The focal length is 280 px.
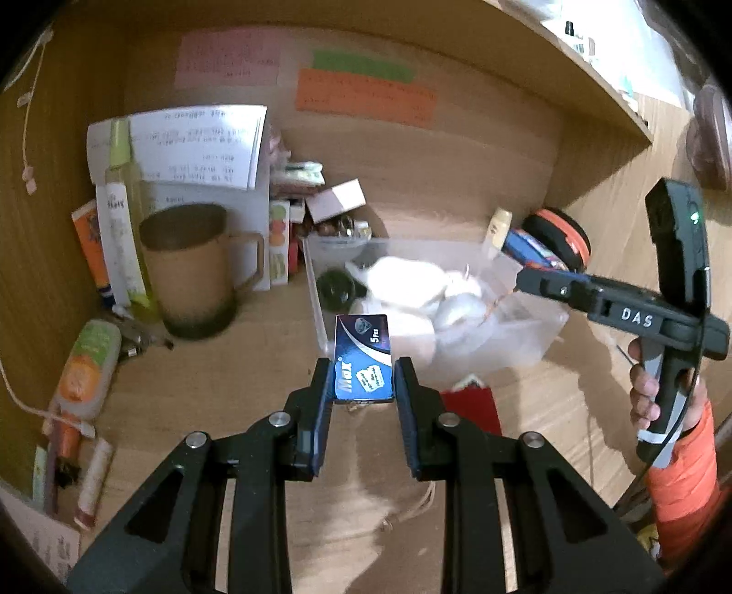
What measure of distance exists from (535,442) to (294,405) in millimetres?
76

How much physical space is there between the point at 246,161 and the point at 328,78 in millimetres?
219

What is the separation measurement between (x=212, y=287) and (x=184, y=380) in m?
0.089

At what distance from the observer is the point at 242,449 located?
0.061m

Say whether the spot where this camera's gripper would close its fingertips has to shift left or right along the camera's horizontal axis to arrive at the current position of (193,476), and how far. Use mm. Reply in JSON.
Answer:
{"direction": "left", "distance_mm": 42}

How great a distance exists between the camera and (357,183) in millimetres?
337

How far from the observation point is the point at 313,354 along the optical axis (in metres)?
0.263

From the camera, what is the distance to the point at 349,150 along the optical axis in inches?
14.52

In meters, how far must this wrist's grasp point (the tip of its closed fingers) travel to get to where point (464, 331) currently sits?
0.108

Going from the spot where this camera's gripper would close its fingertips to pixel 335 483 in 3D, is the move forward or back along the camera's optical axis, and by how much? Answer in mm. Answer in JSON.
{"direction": "forward", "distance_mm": 35}

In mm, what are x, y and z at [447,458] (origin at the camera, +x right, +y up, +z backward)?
(22, -44, -65)

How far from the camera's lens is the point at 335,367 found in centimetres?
12.5

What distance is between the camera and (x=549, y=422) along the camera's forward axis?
22.1 cm

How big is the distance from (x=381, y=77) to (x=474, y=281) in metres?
0.313

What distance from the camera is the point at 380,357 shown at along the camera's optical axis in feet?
0.422

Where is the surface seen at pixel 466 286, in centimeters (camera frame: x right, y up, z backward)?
(12.2, 1.2, -32.6)

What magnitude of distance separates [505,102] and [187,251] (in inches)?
20.48

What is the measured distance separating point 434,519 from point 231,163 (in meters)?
0.311

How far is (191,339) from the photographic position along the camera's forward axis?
24.1 cm

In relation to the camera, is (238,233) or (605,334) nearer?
(238,233)

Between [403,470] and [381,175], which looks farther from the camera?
[381,175]

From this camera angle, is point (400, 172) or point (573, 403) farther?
point (400, 172)

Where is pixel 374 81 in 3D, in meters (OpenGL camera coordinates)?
(0.013, 0.301, -0.310)

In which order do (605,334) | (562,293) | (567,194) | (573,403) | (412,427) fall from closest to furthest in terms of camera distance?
1. (412,427)
2. (562,293)
3. (573,403)
4. (605,334)
5. (567,194)

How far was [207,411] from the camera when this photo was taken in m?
0.189

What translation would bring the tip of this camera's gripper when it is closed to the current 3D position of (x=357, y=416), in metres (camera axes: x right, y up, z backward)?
(-0.007, -0.064, -0.084)

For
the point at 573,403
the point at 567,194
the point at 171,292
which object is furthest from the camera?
the point at 567,194
